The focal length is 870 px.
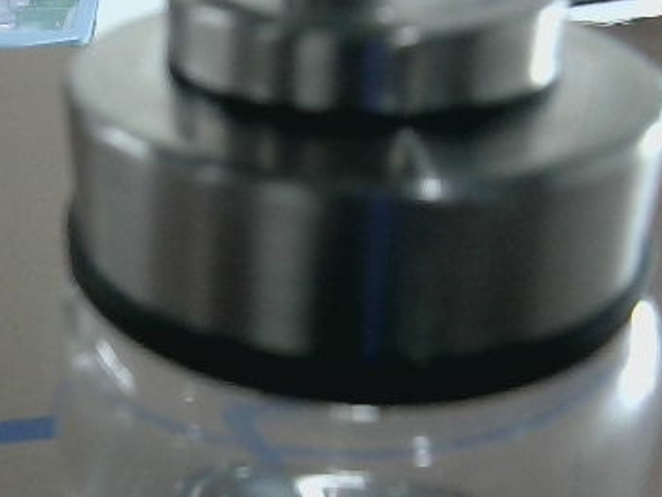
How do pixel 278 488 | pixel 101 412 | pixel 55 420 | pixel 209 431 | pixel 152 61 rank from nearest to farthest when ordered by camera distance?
pixel 278 488, pixel 209 431, pixel 101 412, pixel 55 420, pixel 152 61

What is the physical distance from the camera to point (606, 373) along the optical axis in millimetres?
266

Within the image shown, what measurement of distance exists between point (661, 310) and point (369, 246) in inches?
6.88

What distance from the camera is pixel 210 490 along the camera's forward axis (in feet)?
0.667

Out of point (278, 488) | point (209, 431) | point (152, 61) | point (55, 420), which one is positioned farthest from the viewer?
point (152, 61)

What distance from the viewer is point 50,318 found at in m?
0.320

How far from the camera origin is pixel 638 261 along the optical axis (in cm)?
35.1

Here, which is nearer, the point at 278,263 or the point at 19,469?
the point at 278,263

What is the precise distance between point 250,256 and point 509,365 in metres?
0.078

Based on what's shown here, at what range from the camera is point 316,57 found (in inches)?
10.32

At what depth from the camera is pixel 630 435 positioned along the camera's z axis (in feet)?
0.867

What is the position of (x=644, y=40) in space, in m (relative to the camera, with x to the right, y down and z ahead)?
(0.231, -0.155, 0.674)

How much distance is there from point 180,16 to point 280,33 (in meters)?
0.056

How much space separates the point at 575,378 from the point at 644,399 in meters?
0.045

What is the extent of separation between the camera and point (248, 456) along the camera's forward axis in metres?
0.212

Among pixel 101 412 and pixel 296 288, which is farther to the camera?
pixel 101 412

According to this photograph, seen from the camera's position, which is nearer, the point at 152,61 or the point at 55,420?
the point at 55,420

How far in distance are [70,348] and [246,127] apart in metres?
0.094

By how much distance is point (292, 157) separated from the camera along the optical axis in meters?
0.243

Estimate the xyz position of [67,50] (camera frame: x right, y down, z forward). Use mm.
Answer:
(-186, -141, 599)

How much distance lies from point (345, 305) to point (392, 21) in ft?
0.335

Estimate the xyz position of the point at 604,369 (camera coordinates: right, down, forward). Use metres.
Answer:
(0.079, 0.035, 0.268)

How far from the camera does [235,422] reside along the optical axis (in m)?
0.222
